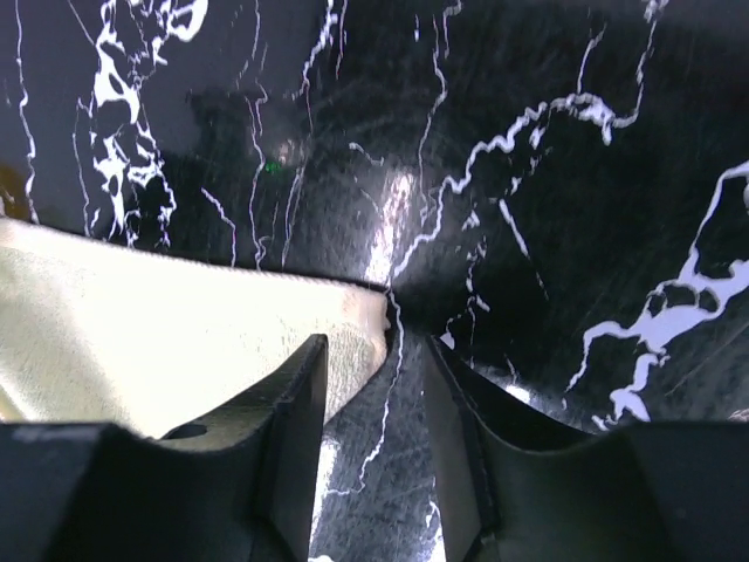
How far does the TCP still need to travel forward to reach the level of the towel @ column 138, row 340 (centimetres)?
About 4.0 cm.
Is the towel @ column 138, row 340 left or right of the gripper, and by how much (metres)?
Roughly 0.114 m to the left for the towel @ column 138, row 340.
